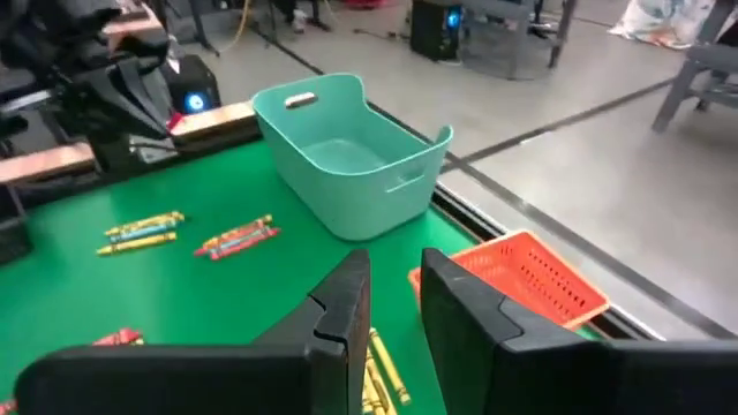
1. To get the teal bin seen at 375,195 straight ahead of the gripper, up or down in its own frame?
Down.
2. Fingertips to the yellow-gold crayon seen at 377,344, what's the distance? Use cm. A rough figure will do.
Approx. 28 cm.
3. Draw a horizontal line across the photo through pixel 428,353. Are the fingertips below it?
No.
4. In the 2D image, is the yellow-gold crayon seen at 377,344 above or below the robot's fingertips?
Below.
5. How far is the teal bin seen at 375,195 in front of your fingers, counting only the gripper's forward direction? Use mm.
Approx. 301 mm.
